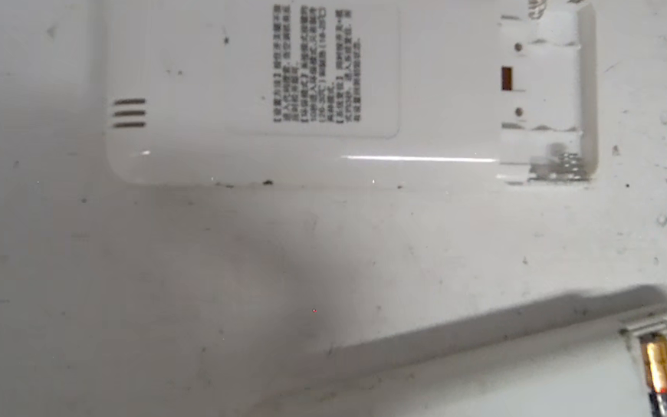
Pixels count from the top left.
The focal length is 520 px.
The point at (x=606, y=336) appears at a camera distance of 0.142 meters.
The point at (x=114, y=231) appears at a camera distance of 0.125 meters.
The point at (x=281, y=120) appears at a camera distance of 0.117 meters.
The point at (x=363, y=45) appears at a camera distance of 0.121 meters.
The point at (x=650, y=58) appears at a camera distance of 0.157 meters.
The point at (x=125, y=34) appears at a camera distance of 0.112 meters.
